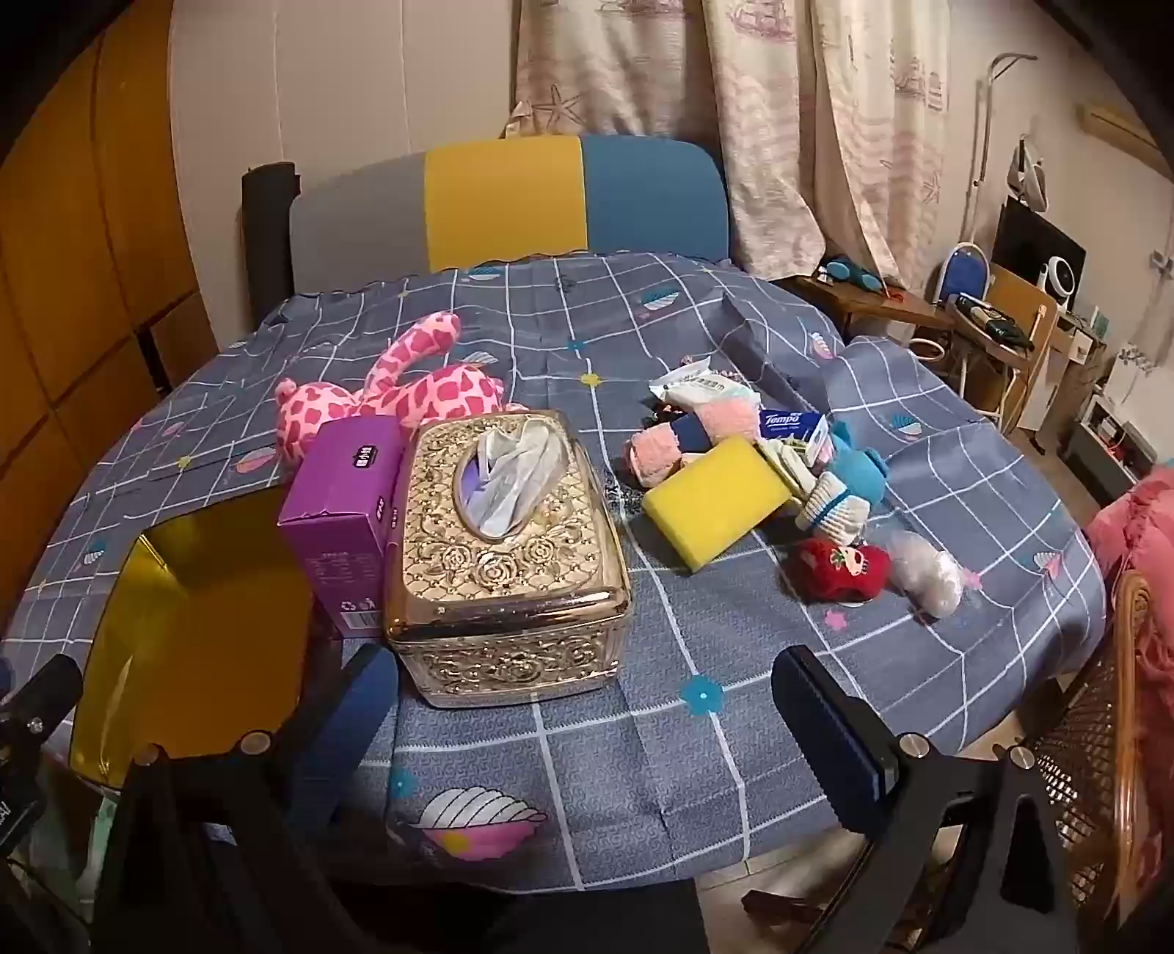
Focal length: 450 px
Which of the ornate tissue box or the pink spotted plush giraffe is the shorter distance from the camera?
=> The ornate tissue box.
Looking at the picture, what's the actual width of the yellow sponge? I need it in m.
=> 0.066 metres.
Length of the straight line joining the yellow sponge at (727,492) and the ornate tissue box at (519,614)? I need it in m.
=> 0.198 metres.
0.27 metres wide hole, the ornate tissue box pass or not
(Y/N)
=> Y.
